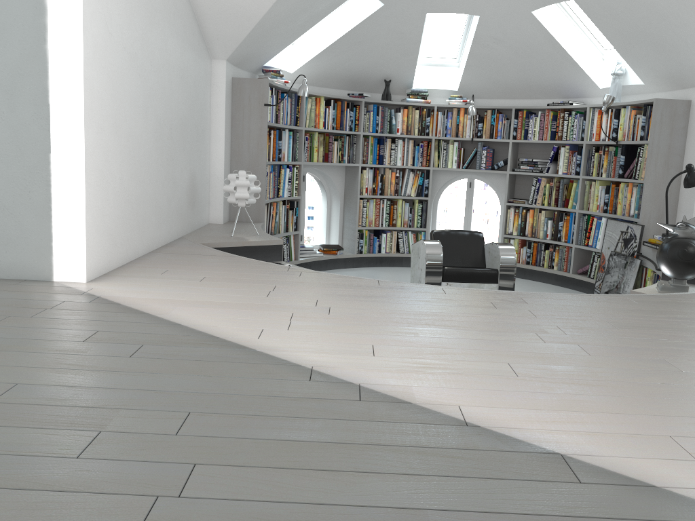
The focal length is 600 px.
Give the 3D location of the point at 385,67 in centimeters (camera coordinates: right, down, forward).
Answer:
(46, -208, 715)

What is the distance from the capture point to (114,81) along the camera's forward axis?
3230 mm

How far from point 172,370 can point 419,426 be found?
803 mm

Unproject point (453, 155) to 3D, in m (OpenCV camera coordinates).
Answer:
(1.36, -1.13, 7.77)

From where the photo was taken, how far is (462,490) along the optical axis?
129cm

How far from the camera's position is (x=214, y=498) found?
3.98ft

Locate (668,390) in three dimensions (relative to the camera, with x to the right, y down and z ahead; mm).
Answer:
(1029, 475, 1930)

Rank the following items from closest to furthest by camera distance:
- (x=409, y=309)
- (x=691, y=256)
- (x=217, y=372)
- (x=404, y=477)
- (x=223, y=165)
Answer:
1. (x=404, y=477)
2. (x=217, y=372)
3. (x=409, y=309)
4. (x=691, y=256)
5. (x=223, y=165)

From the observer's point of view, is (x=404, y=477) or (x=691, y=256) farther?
(x=691, y=256)

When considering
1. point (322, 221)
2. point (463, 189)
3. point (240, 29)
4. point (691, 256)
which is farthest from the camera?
point (463, 189)

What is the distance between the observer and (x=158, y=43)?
3912 millimetres

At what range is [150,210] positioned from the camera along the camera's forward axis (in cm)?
391

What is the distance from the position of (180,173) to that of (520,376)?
10.9 feet

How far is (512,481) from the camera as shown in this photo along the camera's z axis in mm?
1333

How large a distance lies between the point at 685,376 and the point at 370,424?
1208 millimetres

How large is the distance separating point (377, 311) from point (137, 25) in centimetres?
224

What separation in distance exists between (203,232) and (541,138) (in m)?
4.19

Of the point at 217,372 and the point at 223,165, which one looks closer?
the point at 217,372

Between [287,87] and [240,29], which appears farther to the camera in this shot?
[287,87]

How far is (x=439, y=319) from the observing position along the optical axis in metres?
2.64

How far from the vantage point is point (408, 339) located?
7.65ft

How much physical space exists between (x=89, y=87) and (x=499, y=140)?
5360 millimetres

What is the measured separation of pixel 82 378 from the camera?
179 cm
